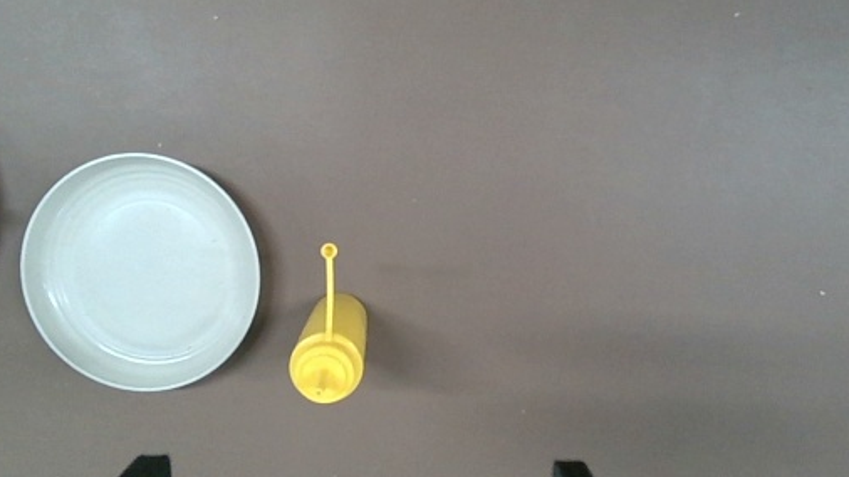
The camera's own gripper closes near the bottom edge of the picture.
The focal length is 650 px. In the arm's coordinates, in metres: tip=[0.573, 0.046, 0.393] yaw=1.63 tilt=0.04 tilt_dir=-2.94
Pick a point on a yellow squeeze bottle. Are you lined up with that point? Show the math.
Yellow squeeze bottle: at (329, 351)
Where the gripper would land: (396, 272)
Gap right in the picture ≈ -0.040 m
Gap up in the picture ≈ -0.031 m
Picture right, in the arm's axes = (cos(yaw), sin(yaw)) = (cos(1.63), sin(1.63)) = (-0.059, 0.998)
Picture up, in the arm's axes = (-sin(yaw), cos(yaw)) = (-0.998, -0.059)
Move = gap right × picture right + gap up × picture up = -0.040 × (-0.059, 0.998) + (-0.031) × (-0.998, -0.059) = (0.033, -0.038) m
Goal = tip + move = (0.573, 0.046) + (0.033, -0.038) = (0.606, 0.008) m
Distance to move = √(0.033² + (-0.038)²) = 0.050 m
Lined up (within 0.02 m)? 0.050 ≥ 0.02, so no
